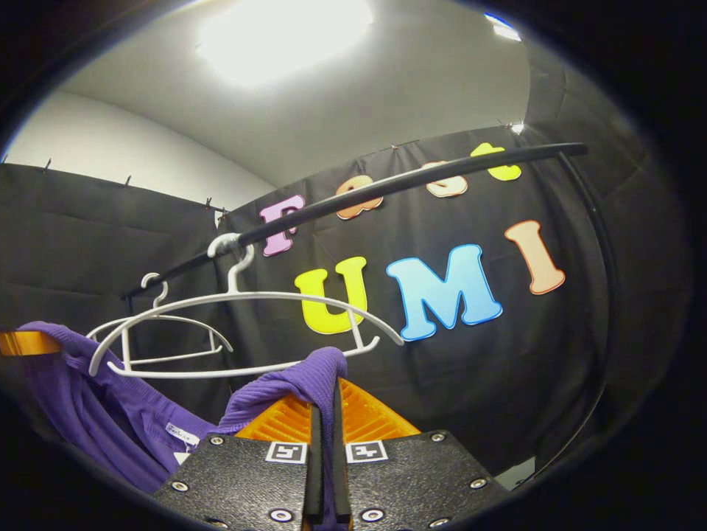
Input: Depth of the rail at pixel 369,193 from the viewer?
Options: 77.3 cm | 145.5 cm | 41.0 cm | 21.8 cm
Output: 21.8 cm
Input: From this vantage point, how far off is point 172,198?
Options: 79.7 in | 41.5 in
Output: 41.5 in
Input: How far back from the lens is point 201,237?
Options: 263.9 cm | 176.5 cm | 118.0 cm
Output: 118.0 cm
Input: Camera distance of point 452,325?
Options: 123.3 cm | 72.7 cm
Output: 72.7 cm
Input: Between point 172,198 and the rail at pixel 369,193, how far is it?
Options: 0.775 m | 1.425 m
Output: 1.425 m
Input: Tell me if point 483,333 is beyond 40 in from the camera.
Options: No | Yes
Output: No
